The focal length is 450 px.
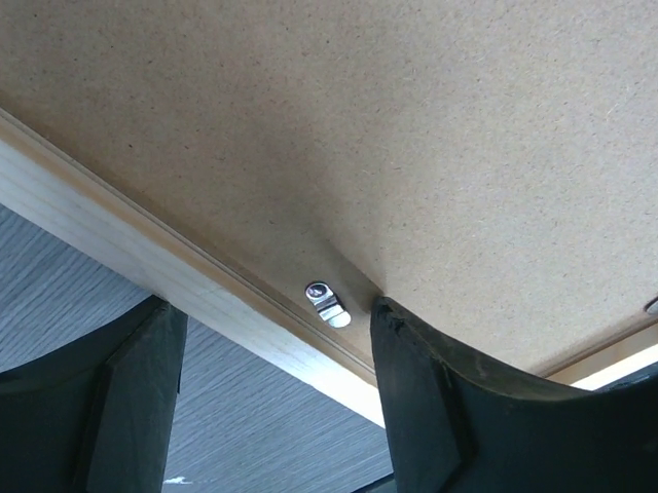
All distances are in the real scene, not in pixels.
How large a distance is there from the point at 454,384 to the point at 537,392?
0.045 ft

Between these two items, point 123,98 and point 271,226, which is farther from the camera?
point 271,226

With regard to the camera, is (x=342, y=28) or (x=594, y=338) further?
(x=594, y=338)

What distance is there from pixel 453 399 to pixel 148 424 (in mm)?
70

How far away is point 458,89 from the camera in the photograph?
109 mm

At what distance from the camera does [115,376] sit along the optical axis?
0.264ft

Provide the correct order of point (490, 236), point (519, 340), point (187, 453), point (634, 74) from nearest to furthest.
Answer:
point (634, 74), point (490, 236), point (519, 340), point (187, 453)

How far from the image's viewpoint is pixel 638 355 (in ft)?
0.623

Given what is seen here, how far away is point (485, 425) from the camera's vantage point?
67mm

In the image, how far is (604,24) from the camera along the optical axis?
0.106m

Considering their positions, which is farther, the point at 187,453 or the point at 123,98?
the point at 187,453

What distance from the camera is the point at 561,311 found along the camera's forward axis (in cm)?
17.7

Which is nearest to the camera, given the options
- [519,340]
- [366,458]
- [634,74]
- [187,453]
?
[634,74]

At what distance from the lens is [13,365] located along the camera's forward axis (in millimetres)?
154

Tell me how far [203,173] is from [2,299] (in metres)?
0.086

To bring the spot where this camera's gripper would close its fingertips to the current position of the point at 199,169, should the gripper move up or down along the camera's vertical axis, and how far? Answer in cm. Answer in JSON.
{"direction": "up", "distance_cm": 3.8}

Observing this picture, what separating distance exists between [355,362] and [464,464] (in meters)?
0.094

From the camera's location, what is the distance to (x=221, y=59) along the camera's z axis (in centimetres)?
9.3

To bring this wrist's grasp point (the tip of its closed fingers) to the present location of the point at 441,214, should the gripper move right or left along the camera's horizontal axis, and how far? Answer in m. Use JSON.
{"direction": "right", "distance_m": 0.049}

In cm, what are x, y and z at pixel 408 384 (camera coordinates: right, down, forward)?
(1.8, 3.3, 10.6)

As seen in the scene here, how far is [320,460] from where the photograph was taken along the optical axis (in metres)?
0.245

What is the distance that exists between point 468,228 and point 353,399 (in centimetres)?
7.9

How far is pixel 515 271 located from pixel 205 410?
141 mm

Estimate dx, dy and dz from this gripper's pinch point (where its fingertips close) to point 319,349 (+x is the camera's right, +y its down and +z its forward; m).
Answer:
(0.013, 0.016, 0.003)

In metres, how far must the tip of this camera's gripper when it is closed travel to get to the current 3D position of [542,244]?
0.088

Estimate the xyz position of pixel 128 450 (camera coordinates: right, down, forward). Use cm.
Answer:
(-4.2, 4.2, 8.8)

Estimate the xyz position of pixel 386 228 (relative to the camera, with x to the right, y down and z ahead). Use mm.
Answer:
(16, -5, 133)
